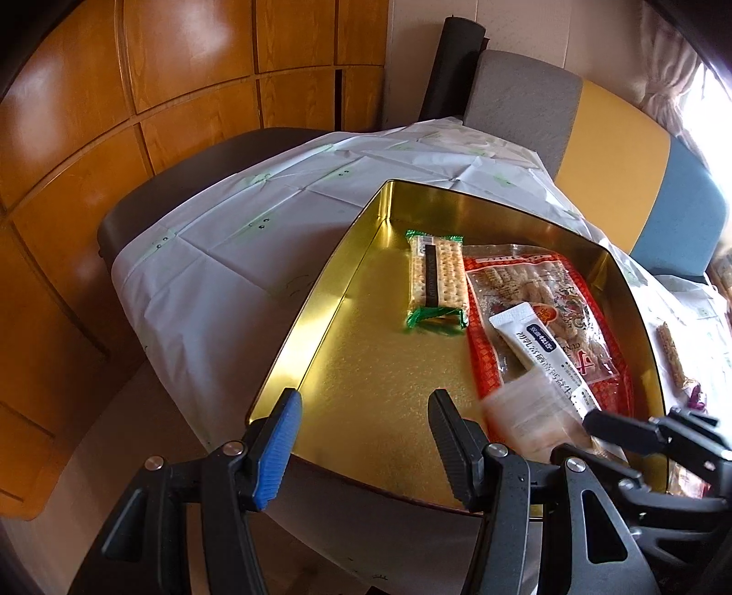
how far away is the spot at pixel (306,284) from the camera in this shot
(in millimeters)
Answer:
Looks like 243 millimeters.
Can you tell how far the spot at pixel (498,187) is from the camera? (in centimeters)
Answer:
38.8 centimeters.
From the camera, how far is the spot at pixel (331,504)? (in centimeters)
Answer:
Close to 14.0 centimeters.
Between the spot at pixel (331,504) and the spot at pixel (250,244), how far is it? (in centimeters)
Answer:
About 25.6 centimeters, straight-line.
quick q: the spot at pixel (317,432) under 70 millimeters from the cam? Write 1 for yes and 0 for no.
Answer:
0
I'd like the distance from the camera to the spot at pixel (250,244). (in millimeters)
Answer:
Close to 278 millimeters.
